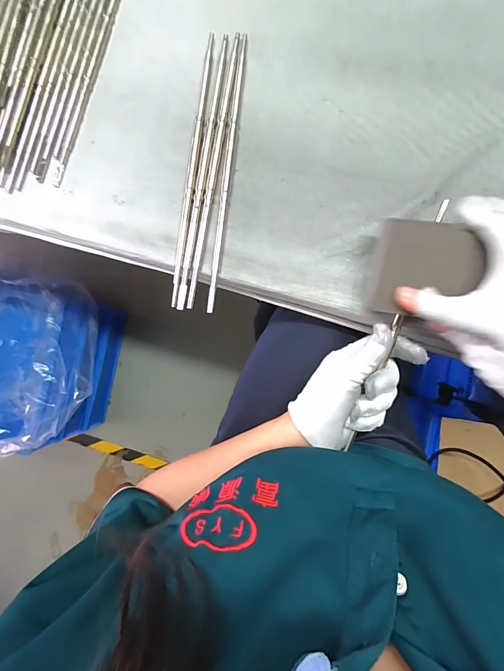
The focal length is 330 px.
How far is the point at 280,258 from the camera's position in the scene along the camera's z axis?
11.71 inches

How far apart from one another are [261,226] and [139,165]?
136 millimetres

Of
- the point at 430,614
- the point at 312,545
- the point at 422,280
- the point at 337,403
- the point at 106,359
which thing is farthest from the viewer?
the point at 106,359

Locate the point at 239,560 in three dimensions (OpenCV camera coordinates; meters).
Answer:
(-0.007, 0.128, 0.186)

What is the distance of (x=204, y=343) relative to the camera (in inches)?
44.45

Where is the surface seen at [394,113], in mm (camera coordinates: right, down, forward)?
(127, -198, 291)

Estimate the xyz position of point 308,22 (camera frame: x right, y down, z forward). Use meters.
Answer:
(0.052, -0.290, 0.302)

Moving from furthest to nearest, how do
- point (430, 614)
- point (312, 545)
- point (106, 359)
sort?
1. point (106, 359)
2. point (312, 545)
3. point (430, 614)

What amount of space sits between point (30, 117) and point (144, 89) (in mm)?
117

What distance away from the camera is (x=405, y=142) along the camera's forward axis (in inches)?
11.34

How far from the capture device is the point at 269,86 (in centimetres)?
30.8

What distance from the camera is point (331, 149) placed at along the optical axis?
0.970 ft

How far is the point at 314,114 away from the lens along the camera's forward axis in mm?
300

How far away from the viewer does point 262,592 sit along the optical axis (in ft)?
0.559

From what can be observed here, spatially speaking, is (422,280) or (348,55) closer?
(422,280)

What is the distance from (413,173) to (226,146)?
0.556ft

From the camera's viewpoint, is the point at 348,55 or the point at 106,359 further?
the point at 106,359

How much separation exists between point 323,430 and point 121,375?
950 millimetres

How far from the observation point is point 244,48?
0.309 meters

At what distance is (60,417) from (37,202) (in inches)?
23.21

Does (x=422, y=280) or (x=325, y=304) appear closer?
(x=422, y=280)

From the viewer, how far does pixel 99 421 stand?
3.543ft

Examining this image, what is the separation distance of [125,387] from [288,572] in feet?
3.293
